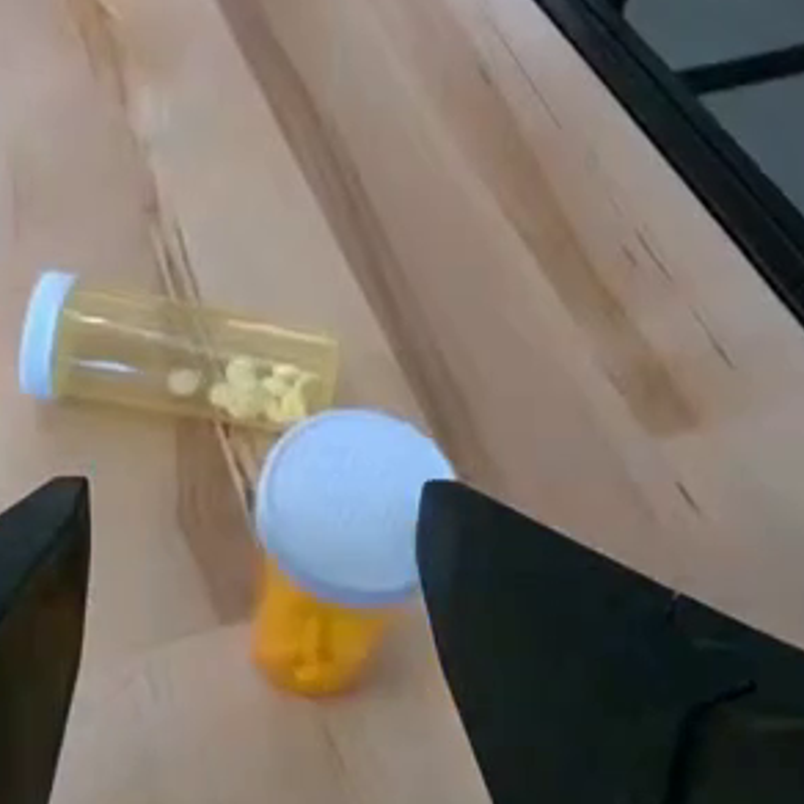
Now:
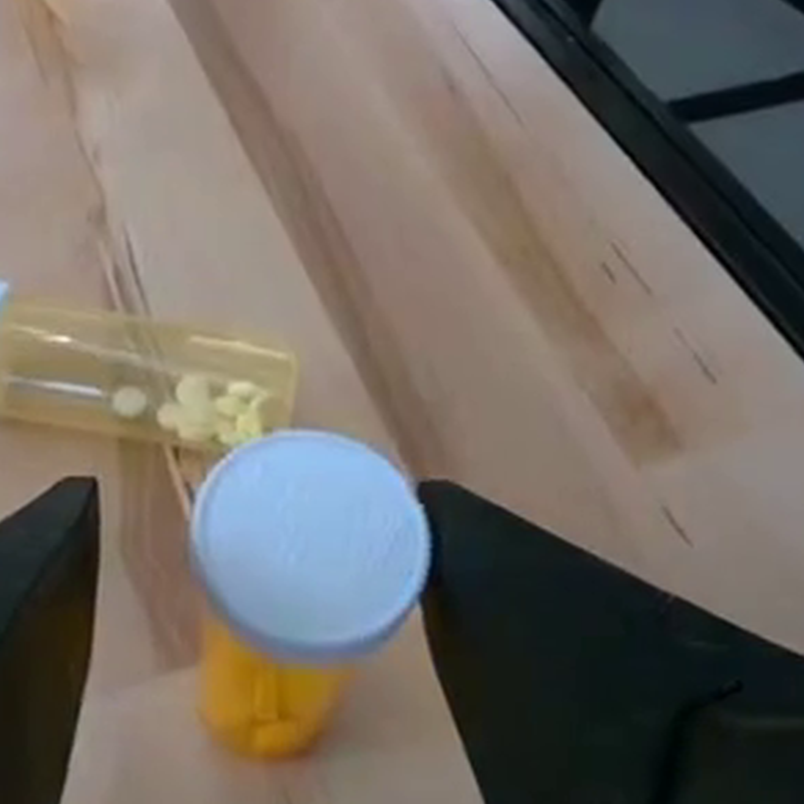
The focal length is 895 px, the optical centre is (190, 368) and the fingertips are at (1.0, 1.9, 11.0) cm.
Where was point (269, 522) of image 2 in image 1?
[323, 488]
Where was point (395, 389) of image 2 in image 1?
[429, 370]
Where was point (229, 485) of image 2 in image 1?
[288, 457]
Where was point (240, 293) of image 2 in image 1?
[284, 280]
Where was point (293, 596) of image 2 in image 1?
[341, 550]
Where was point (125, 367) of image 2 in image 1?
[179, 351]
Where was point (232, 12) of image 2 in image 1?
[273, 5]
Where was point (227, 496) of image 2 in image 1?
[286, 466]
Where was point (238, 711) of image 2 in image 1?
[286, 650]
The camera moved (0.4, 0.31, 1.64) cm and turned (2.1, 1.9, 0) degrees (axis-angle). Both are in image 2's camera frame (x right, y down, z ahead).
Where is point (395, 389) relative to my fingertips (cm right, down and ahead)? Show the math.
In image 1: (429, 370)
Lens distortion: small, but the point shifts too little to triangulate reliably
Depth ~ 18.6 cm
Right of the camera = (x - centre x) * depth / focal length = (395 - 190) * 18.6 / 895 = 4.3 cm
Down from the camera = (y - centre y) * depth / focal length = (389 - 368) * 18.6 / 895 = 0.4 cm
Offset = (right, down, depth) - fingertips = (4.3, 0.4, 18.6) - (1.0, 1.9, 11.0) = (3.3, -1.5, 7.6) cm
Between the fingers? no
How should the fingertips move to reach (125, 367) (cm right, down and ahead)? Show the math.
In image 1: (179, 351)
Lens distortion: small
Corrected for the turn = (179, 351) rotated by (-2.1, -1.9, 0) degrees = (149, 384)
Parallax in x = 149 - 125 = 24 px
Pixels from centre = 149 - 190 = -41 px
Depth = (focal length * move right - pixels from centre * move ahead) / parallax = (895 * 0.4 - (-41) * 1.64) / 24 = (358 - (-67.24)) / 24 = 425.24 / 24 = 17.7 cm
Right of the camera = (x - centre x) * depth / focal length = (125 - 190) * 17.7 / 895 = -1.3 cm
Down from the camera = (y - centre y) * depth / focal length = (367 - 368) * 17.7 / 895 = 0.0 cm
Offset = (right, down, depth) - fingertips = (-1.3, 0.0, 17.7) - (1.0, 1.9, 11.0) = (-2.3, -1.9, 6.7) cm
Between the fingers? no
